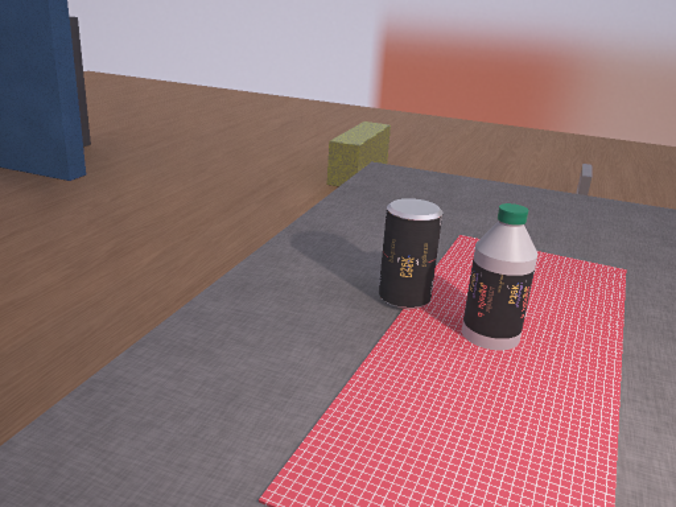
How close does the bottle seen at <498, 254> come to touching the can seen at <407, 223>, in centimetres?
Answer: 5.5
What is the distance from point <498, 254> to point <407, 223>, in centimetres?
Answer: 11.4
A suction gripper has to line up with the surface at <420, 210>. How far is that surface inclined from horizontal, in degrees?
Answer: 2
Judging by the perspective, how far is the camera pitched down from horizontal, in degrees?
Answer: 24
